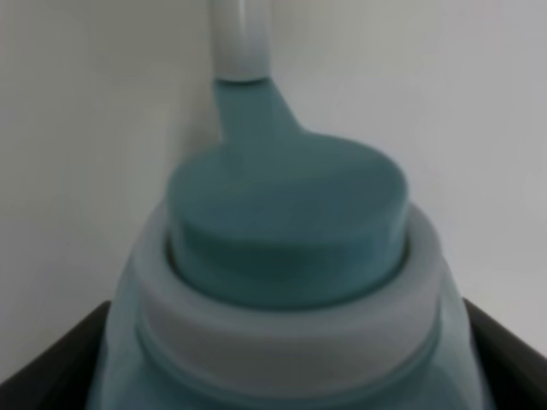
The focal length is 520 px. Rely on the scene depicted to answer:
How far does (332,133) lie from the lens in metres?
0.280

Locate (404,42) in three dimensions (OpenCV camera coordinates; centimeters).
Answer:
(6.6, -8.4, 26.9)

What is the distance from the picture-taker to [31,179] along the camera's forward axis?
29.4 centimetres

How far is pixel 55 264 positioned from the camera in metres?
0.303

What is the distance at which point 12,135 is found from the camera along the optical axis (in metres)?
0.291

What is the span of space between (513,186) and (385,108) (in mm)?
79

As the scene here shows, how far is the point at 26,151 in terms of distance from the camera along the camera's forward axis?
0.959 ft

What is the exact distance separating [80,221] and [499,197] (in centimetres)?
23.0

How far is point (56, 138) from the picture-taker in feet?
0.952

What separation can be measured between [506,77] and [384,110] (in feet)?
0.205

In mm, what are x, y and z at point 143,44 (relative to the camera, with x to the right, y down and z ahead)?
(-70, -85, 278)

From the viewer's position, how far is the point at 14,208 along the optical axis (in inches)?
11.71

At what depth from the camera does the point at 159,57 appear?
277mm

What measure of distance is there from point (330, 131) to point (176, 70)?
0.289ft

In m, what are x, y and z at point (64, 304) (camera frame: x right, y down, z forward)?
(-0.123, 0.057, 0.306)

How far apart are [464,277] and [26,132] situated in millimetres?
253

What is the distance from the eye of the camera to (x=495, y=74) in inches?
10.55

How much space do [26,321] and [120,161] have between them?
0.368ft
